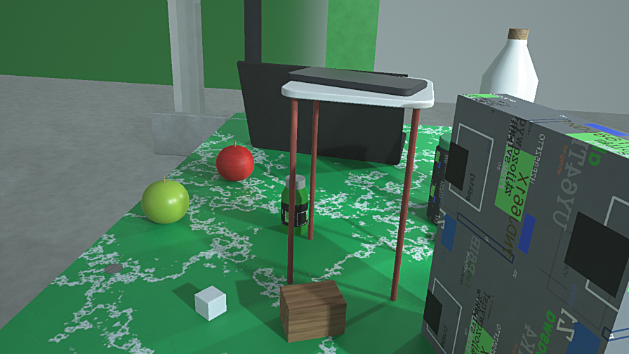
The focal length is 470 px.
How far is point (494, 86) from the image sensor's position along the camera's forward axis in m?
0.77

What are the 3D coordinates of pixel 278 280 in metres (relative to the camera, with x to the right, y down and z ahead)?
(-0.047, 0.136, 0.617)

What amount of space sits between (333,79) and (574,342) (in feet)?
1.14

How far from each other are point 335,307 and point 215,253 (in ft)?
0.77

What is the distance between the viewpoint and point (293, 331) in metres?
0.51

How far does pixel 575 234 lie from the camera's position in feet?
1.03

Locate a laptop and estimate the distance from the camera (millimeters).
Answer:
(335, 119), 1011 millimeters

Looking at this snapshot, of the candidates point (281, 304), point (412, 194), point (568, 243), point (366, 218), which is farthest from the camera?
point (412, 194)

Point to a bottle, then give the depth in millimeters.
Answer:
(299, 206), 715 millimeters

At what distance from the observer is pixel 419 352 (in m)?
0.50

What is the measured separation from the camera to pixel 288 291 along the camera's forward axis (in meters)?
0.53

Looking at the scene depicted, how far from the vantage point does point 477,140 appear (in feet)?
1.35

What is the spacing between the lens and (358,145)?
3.422 ft

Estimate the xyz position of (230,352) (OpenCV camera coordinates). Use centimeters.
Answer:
(-8.8, 18.3, 49.3)

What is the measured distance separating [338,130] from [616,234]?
768 mm

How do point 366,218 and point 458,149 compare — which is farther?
point 366,218

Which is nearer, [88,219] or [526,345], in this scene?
[526,345]

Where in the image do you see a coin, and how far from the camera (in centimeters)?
(113, 268), 62.3 centimeters

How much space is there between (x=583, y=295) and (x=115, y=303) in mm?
487

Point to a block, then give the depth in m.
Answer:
[312, 310], 0.501 m

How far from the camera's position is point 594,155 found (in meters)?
0.30
